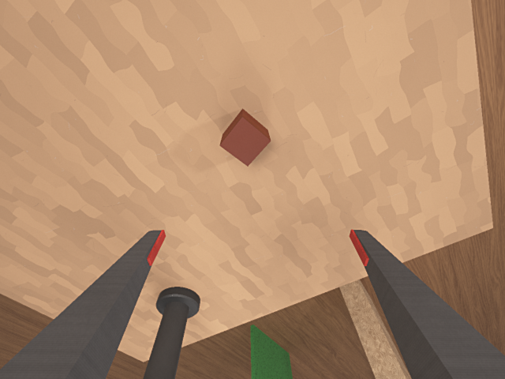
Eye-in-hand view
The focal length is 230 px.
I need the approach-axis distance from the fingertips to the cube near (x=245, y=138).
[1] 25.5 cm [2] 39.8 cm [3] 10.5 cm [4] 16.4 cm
4
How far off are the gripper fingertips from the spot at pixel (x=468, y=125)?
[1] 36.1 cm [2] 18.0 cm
1
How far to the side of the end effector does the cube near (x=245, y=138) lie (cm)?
1.3 cm to the left
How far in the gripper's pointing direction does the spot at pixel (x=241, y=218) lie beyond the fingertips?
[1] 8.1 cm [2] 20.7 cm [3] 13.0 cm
2
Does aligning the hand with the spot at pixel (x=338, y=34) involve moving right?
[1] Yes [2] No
1
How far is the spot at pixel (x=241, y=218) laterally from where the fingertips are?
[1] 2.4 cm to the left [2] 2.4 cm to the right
1
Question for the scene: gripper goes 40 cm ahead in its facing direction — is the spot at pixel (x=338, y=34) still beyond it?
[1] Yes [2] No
2
